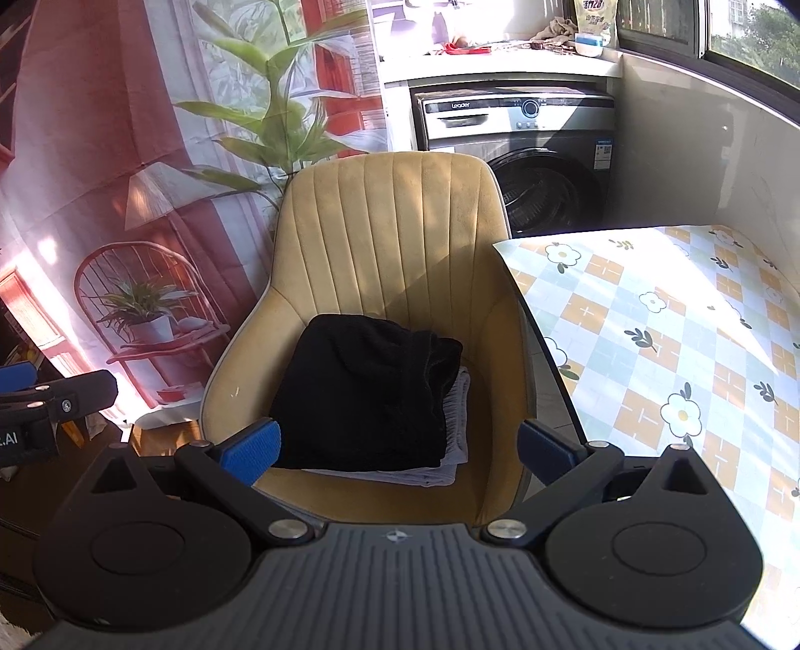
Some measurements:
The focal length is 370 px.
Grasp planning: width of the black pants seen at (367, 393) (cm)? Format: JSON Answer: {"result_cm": 28.2}
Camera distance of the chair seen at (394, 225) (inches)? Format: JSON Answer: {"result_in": 25.8}
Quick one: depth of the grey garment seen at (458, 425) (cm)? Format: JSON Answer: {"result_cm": 58.0}
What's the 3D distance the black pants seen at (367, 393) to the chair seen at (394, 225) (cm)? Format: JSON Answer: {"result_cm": 30.1}
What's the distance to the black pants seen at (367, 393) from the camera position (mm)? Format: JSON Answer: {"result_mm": 605}
